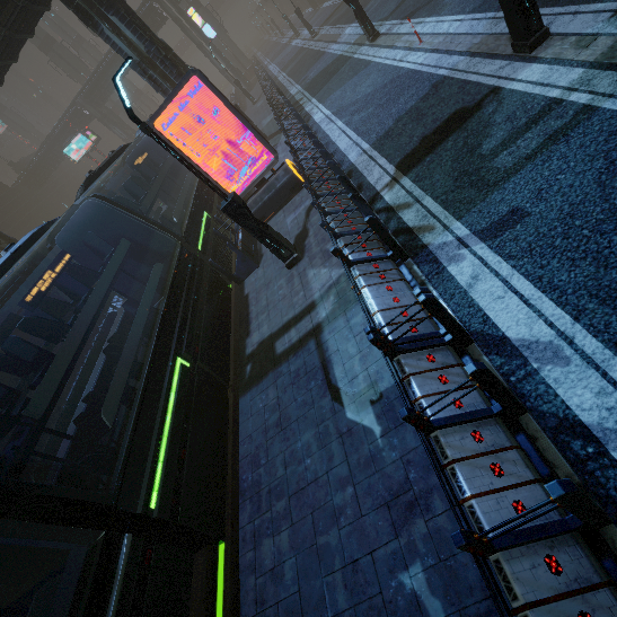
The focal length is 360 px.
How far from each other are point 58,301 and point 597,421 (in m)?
10.5

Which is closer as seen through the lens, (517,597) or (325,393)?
(517,597)

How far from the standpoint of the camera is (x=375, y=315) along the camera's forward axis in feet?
18.7

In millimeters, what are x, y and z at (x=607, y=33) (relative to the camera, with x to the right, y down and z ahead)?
(5712, -5257, 6525)

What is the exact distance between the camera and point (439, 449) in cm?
387

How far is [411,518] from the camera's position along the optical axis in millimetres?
4418

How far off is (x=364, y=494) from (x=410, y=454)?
86 centimetres

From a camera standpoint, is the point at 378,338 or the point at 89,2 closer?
the point at 378,338

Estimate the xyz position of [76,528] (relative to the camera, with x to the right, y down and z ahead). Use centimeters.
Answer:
(-332, 315, 542)

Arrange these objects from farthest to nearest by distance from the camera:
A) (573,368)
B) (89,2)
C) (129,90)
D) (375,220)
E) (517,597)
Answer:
(129,90), (89,2), (375,220), (573,368), (517,597)

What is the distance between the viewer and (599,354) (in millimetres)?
3898

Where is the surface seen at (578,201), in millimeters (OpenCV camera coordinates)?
(3956, -1574, 5074)

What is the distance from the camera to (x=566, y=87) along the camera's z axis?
6.47 meters

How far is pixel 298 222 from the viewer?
38.4 feet

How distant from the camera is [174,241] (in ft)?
37.0

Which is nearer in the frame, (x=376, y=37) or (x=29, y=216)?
(x=376, y=37)

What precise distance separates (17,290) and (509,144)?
23.9m

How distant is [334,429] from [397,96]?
1098 cm

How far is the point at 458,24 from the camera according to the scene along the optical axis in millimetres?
11473

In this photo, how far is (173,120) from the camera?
20047 mm

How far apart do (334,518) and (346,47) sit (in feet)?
78.3

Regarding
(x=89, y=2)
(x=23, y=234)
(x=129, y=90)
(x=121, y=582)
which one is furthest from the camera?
(x=129, y=90)

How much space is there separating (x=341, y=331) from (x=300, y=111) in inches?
672
